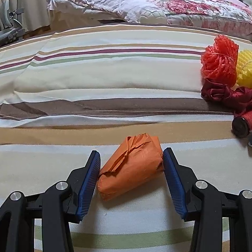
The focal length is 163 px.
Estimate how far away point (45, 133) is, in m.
0.146
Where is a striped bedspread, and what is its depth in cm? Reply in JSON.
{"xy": [81, 73], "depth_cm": 21.1}
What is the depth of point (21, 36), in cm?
162.7
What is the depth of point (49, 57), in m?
0.245
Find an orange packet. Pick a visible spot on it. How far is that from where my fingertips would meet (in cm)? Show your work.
Where the fingertips would meet: pixel (130, 156), depth ~ 13.1 cm
Orange packet: pixel (131, 165), depth ~ 10.6 cm
Forward = object depth - fingertip depth = 10.6 - 13.1 = -2.5 cm
Right of the fingertips ~ 0.1 cm
Down from the fingertips ~ 0.0 cm
Total distance = sqrt(forward**2 + right**2 + down**2) = sqrt((-2.5)**2 + 0.1**2 + 0.0**2) = 2.5 cm
